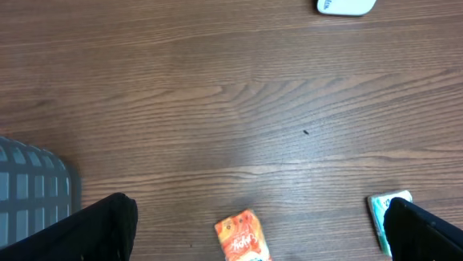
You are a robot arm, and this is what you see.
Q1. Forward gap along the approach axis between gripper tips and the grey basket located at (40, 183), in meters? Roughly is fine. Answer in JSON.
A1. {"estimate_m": 0.13}

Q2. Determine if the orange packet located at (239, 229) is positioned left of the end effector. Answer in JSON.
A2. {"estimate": true}

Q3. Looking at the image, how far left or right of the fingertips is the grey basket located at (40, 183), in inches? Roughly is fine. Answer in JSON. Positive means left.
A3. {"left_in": 9}

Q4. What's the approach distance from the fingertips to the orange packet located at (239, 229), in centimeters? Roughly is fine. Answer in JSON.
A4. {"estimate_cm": 16}

